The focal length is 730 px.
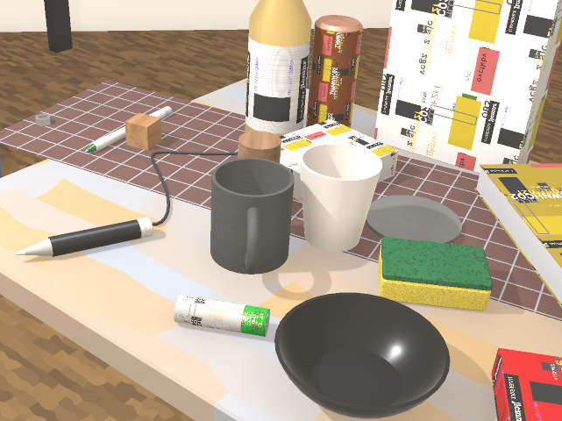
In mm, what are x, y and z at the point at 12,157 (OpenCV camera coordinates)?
(-962, -190, 2623)

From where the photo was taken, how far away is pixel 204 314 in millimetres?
546

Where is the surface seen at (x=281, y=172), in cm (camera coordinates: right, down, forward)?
(0.0, -3.3, 63.3)

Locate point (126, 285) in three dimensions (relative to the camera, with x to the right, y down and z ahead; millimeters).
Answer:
(-126, 61, 597)

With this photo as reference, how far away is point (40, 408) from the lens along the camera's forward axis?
1616mm

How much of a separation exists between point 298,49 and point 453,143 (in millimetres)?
199

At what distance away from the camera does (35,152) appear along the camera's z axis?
78.7 cm

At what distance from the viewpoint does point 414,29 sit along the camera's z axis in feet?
2.565

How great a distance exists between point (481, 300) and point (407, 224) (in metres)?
0.130

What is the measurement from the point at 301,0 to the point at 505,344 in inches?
16.48

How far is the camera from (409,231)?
2.254 ft

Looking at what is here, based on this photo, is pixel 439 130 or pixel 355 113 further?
pixel 355 113

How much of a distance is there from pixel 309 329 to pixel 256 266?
7.1 centimetres

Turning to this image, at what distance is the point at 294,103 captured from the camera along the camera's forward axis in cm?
81.7

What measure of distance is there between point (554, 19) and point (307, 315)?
0.395 m

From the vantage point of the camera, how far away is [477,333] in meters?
0.572

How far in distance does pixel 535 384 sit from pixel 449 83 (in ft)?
1.273

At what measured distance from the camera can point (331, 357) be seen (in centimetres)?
53.2

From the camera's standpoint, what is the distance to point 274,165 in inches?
25.02
